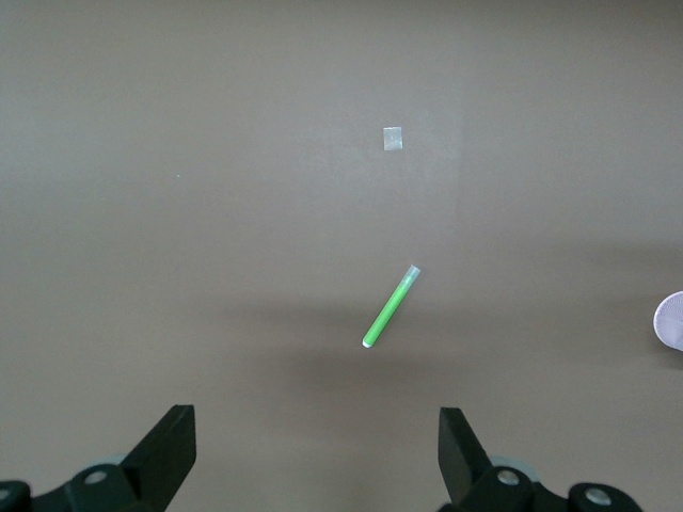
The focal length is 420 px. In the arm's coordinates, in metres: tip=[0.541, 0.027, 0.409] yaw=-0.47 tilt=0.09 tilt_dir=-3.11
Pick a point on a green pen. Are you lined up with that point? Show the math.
Green pen: at (395, 301)
Where the gripper would land: (360, 266)
Gap right in the picture ≈ 0.047 m
Gap up in the picture ≈ -0.047 m
Picture right, in the arm's axes = (cos(yaw), sin(yaw)) = (cos(-0.47), sin(-0.47)) = (0.892, -0.453)
Picture up, in the arm's axes = (-sin(yaw), cos(yaw)) = (0.453, 0.892)
Move = gap right * picture right + gap up * picture up = 0.047 * (0.892, -0.453) + (-0.047) * (0.453, 0.892) = (0.021, -0.063) m
New position = tip + move = (0.541, 0.027) + (0.021, -0.063) = (0.562, -0.036) m
Distance to move = sqrt(0.021^2 + (-0.063)^2) = 0.066 m
Lined up (within 0.02 m)? 0.066 >= 0.02, so no
